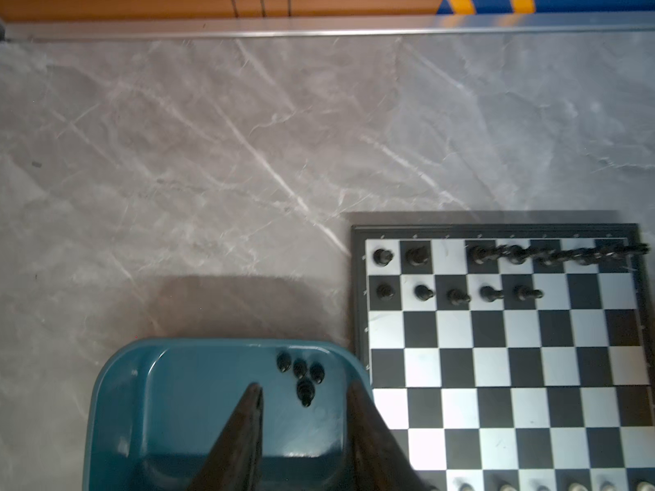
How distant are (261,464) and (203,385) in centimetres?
9.8

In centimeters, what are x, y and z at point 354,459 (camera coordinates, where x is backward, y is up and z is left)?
(-8.5, -6.0, -0.8)

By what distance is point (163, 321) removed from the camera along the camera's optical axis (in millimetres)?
296

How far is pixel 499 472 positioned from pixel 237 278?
1.063 ft

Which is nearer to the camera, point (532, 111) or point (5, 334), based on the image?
point (5, 334)

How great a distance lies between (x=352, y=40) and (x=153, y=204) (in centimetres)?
31.6

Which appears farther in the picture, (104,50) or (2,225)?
(104,50)

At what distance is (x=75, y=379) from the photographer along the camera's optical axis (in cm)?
28.2

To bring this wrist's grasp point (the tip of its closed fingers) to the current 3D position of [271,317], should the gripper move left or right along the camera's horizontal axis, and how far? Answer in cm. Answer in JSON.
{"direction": "left", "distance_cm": 5.6}

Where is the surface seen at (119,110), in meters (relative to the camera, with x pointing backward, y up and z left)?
(-0.319, 0.157, 0.260)

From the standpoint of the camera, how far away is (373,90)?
34.9cm

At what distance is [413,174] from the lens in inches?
13.40

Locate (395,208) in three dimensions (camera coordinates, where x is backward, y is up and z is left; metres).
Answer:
(-0.334, 0.042, -0.078)

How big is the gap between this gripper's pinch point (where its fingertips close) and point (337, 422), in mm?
241

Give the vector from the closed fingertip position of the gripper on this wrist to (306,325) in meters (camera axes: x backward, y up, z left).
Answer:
(-0.215, -0.035, 0.016)

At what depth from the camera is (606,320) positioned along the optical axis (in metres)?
0.317

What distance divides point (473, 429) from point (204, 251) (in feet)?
1.095

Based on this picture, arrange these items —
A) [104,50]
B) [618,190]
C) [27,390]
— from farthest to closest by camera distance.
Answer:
[618,190] → [104,50] → [27,390]

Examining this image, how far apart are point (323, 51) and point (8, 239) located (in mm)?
436

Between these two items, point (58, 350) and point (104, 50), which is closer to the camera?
point (58, 350)

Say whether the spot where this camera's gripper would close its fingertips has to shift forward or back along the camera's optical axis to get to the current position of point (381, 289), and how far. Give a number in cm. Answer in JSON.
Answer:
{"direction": "forward", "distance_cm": 20.1}

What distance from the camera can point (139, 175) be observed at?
312 millimetres

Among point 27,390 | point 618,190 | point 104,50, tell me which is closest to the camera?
point 27,390

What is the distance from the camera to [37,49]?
0.319m

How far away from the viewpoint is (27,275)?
0.289m

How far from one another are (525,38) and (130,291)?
0.571 meters

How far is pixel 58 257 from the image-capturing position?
0.294 metres
